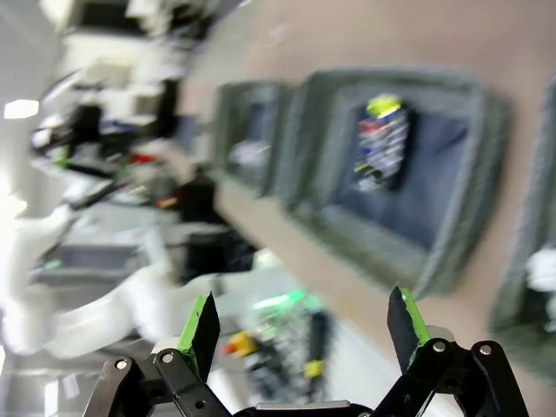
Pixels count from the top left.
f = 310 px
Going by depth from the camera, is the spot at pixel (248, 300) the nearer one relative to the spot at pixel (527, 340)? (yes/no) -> No
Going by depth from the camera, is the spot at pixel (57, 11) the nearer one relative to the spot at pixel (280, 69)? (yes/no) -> No
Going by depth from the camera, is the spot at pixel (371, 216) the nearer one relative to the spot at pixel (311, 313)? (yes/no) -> Yes
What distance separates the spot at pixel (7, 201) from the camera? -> 286.4 cm
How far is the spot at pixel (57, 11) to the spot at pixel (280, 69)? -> 483.9 cm
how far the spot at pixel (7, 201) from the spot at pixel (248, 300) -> 384.2 cm
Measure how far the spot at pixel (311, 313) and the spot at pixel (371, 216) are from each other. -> 36.3 cm
